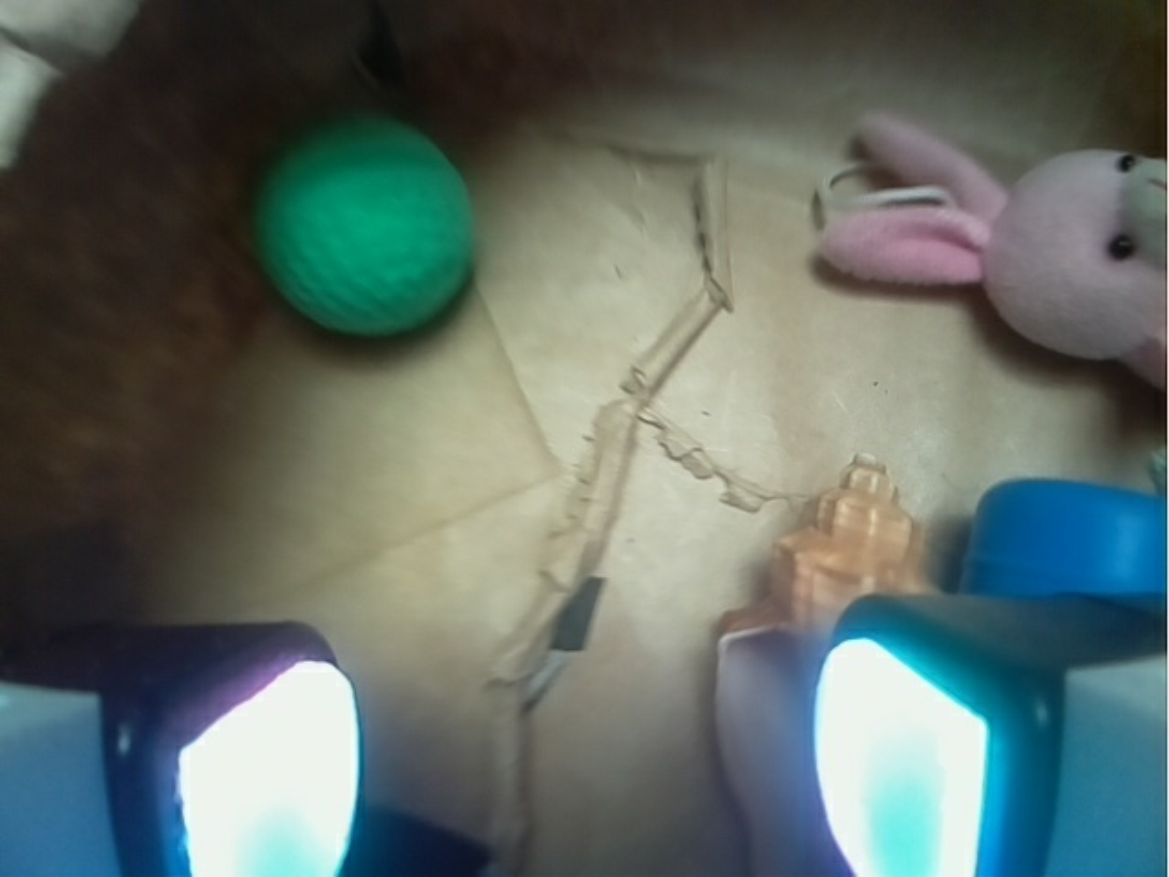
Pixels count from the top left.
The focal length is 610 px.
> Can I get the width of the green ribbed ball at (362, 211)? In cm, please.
3.8
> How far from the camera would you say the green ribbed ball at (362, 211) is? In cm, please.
10.0
